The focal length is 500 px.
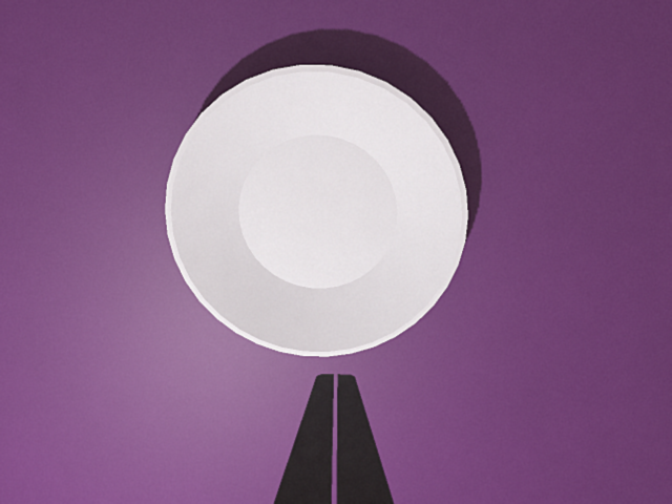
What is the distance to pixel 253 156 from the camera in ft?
0.881

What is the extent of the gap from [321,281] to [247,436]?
0.128 m

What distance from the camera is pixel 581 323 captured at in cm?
30.5

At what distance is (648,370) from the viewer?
1.032 feet

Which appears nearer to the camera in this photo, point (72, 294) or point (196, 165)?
point (196, 165)

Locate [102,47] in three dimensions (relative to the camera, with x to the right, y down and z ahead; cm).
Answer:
(-12.1, -10.6, 25.7)

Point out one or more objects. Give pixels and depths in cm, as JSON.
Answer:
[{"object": "plate", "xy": [316, 210], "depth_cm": 28.0}]

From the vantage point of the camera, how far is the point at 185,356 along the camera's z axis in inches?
12.54

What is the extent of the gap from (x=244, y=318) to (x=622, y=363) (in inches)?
9.34

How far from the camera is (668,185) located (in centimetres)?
27.5

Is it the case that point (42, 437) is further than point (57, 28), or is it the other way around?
point (42, 437)

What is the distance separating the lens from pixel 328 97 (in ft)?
0.813

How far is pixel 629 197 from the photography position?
27.7cm

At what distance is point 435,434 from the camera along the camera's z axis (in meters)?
0.335

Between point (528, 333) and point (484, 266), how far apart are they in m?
0.055

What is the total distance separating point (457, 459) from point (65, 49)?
344 mm

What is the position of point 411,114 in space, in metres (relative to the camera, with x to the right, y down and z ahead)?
(0.037, -0.067, 0.244)

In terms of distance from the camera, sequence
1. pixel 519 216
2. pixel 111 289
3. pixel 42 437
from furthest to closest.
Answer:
pixel 42 437 > pixel 111 289 > pixel 519 216
